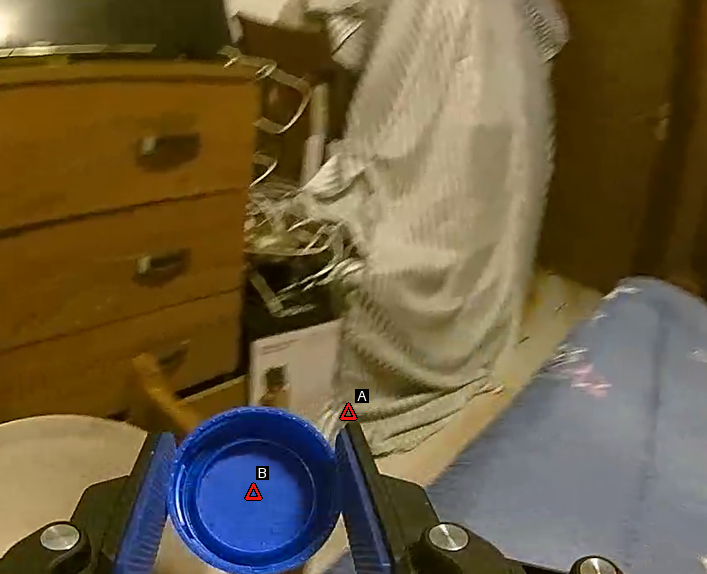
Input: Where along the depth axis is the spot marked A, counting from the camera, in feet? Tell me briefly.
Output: Roughly 4.4 feet from the viewpoint.
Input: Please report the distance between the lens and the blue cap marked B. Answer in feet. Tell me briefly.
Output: Estimated at 0.4 feet.
